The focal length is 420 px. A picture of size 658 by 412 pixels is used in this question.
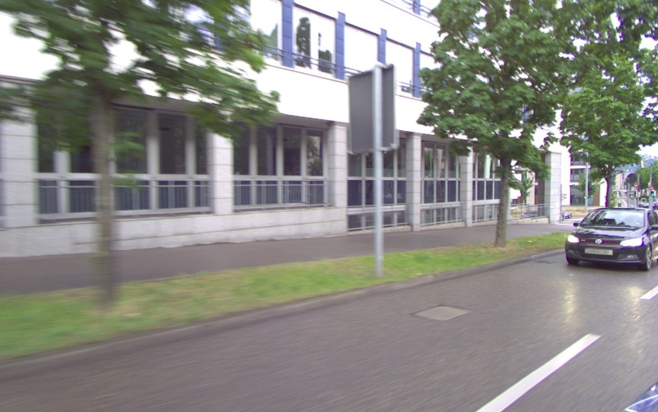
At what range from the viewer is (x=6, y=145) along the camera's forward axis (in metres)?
8.33

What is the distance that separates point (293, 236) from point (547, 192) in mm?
26054

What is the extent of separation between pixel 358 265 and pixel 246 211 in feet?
15.6

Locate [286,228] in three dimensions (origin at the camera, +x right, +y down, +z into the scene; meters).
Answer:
(-1.41, 0.69, 13.83)

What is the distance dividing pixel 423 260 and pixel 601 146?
1744cm

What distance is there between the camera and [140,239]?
1039cm

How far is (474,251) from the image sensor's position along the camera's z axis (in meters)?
12.4

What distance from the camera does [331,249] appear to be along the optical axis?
11.6 metres

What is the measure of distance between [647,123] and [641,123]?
209 cm

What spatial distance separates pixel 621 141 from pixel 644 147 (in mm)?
1433

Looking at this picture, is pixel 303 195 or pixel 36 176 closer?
pixel 36 176

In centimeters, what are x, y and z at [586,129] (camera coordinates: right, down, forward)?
(1400, -400, 2412)

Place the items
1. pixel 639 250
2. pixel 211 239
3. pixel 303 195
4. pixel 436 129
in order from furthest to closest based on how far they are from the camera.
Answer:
pixel 303 195 > pixel 436 129 > pixel 211 239 > pixel 639 250

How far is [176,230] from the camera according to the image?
11.1 metres

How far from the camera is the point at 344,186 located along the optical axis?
1882cm

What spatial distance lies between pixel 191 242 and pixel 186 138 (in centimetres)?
369

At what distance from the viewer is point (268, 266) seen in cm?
832

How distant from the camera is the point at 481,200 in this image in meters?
27.8

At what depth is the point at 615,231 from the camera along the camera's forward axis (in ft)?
33.8

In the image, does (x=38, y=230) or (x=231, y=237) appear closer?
(x=38, y=230)

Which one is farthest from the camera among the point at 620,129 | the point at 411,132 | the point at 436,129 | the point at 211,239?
the point at 620,129

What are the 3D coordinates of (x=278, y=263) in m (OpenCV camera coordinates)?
(-1.03, 1.13, 8.61)

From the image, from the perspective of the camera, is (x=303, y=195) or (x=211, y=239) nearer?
(x=211, y=239)
